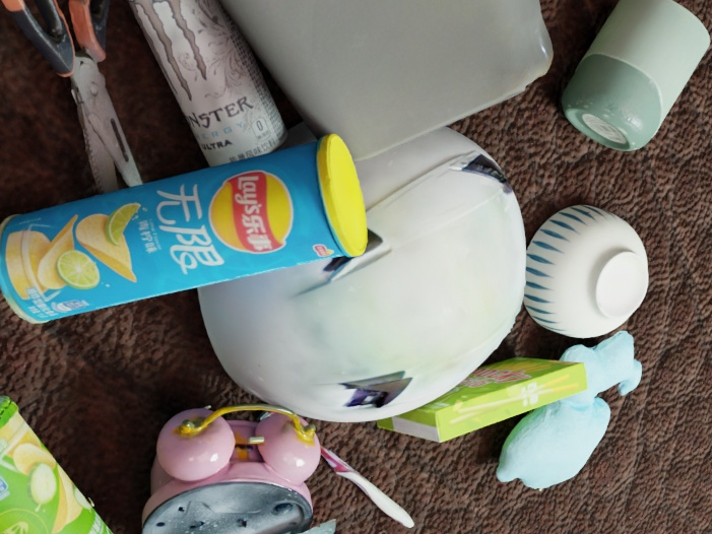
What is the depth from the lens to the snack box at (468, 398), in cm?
75.0
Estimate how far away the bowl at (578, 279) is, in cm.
80.3
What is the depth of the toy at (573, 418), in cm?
83.9
